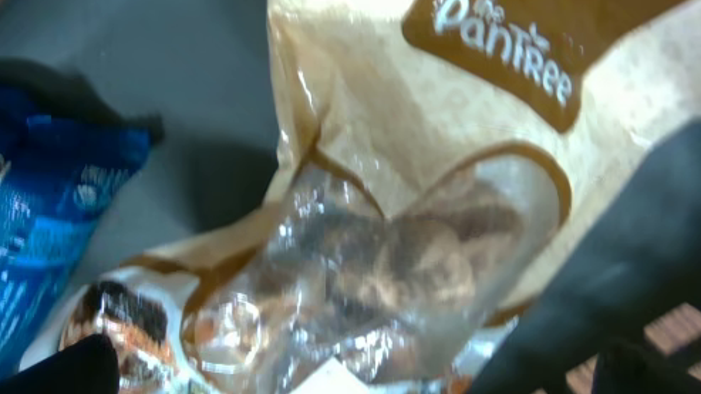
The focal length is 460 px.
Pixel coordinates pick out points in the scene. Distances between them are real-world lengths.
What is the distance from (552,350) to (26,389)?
0.633ft

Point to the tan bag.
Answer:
(461, 155)

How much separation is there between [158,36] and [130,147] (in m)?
0.040

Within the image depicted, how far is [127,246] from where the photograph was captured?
181 mm

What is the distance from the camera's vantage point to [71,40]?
0.510 feet

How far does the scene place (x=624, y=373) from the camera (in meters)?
0.078

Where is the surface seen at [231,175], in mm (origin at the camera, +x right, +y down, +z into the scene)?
(-45, -8, 174)

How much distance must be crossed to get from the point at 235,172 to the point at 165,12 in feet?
0.195

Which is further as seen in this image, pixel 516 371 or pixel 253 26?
pixel 516 371

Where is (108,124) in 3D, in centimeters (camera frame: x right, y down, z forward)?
(-8.7, -2.6, 16.5)

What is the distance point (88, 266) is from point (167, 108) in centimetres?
7.3

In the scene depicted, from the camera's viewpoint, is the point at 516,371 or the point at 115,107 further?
the point at 516,371

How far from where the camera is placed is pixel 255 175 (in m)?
0.174

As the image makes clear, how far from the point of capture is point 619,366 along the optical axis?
80 millimetres

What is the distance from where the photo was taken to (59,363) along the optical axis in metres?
0.079

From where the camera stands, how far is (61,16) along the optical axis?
15.3 cm

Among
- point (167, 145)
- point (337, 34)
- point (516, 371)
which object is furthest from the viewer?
point (516, 371)

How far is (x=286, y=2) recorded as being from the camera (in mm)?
146
